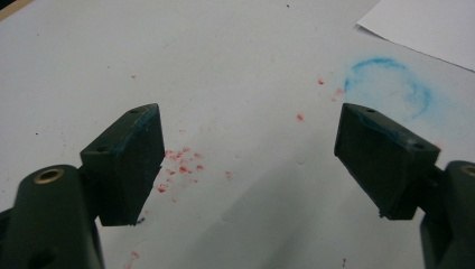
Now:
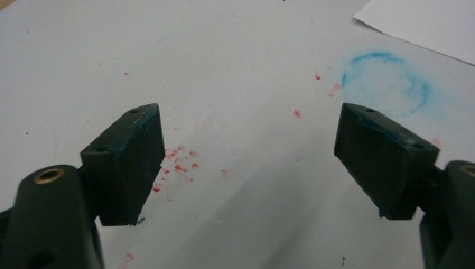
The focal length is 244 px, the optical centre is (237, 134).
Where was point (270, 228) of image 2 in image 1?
[272, 229]
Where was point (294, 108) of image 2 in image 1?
[297, 112]
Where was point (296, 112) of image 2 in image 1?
[299, 116]
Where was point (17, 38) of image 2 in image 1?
[28, 41]
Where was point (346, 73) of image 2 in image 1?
[349, 78]
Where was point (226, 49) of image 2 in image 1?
[231, 54]
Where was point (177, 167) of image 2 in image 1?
[182, 168]
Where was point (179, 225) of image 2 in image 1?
[184, 225]
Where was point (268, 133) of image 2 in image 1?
[271, 137]
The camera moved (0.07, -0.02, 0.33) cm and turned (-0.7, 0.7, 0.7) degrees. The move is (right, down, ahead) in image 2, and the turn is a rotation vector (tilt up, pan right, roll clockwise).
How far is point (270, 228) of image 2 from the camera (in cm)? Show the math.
Match in image 1: (272, 229)
Lens distortion: small
With the camera's turn undone = (272, 229) rotated by (0.7, -0.7, -0.7) degrees = (270, 225)
Shift in y = 225 - 228 = -3 px, too small to triangulate
Depth ≈ 11.9 cm
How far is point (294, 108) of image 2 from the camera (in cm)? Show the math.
Match in image 1: (297, 112)
Lens distortion: small
With the camera's turn undone = (297, 112) rotated by (0.7, -0.7, -0.7) degrees = (294, 108)
Shift in x = 294 - 294 = 0 px, too small to triangulate
Depth ≈ 14.7 cm
